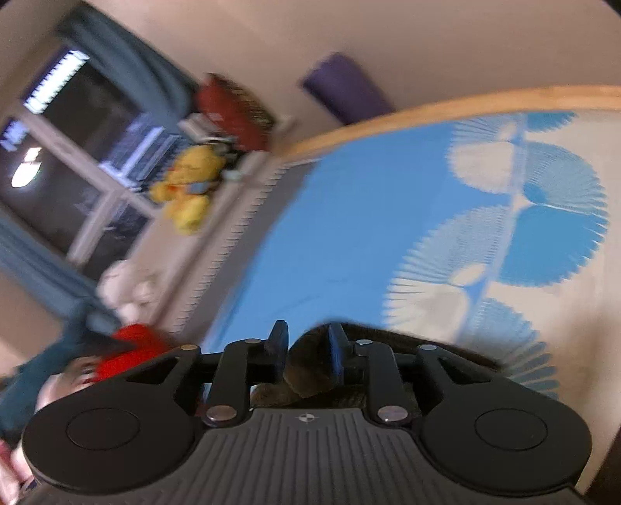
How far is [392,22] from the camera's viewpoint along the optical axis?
0.661m

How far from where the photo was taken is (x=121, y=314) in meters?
0.980

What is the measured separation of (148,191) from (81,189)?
48.9 cm

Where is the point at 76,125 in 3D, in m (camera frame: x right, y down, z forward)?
(-1.547, -0.900, 1.298)

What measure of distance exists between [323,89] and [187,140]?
0.850 meters

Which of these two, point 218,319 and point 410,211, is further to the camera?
point 218,319

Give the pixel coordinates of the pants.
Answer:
[306,373]

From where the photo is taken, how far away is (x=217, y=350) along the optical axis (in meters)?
0.750

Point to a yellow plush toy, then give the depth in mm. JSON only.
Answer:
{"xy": [186, 186], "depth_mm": 1095}

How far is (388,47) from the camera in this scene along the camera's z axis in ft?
2.506

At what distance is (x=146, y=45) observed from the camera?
1116 millimetres

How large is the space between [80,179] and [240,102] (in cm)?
126.9

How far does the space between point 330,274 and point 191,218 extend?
0.680 metres

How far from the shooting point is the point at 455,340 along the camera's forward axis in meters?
0.334

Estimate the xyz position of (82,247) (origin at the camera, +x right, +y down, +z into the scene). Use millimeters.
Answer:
(-1449, -86, 1439)

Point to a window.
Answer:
[78, 163]

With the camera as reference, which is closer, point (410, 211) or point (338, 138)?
point (410, 211)

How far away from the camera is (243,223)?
1123 millimetres

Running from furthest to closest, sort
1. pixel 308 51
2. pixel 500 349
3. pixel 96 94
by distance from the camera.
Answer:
1. pixel 96 94
2. pixel 308 51
3. pixel 500 349

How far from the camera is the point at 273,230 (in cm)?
89.7
